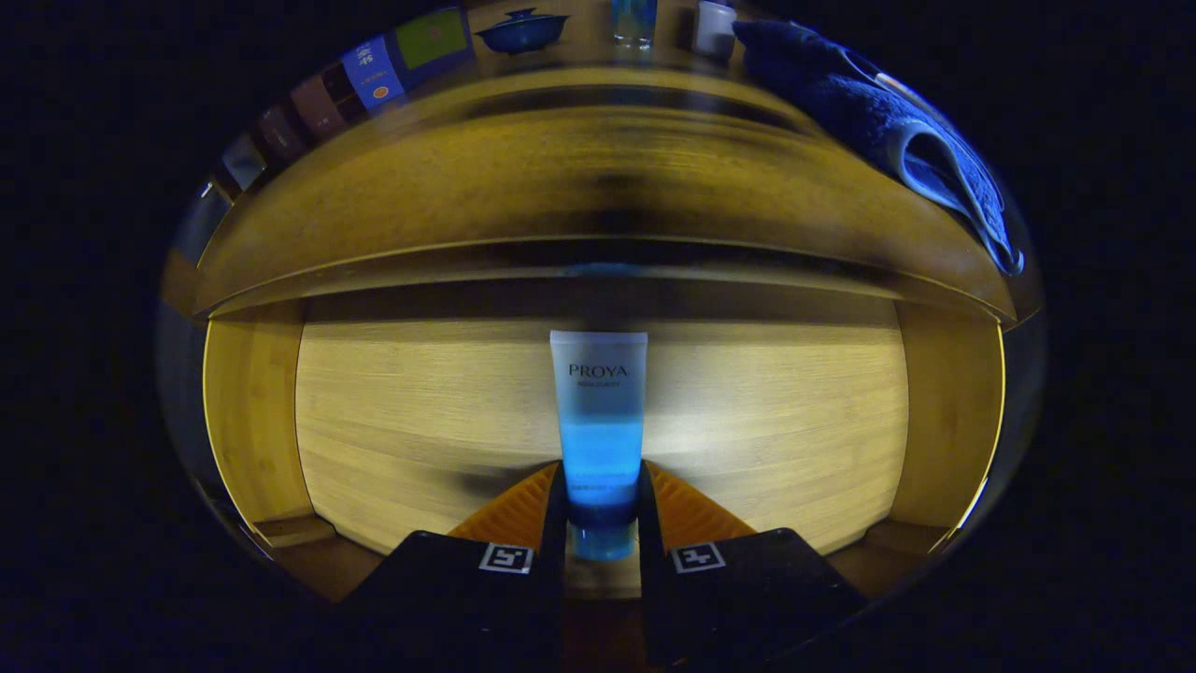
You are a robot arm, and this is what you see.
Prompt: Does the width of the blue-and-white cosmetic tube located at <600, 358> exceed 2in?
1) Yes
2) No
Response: 2

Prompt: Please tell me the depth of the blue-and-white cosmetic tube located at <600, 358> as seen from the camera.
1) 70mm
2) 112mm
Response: 2

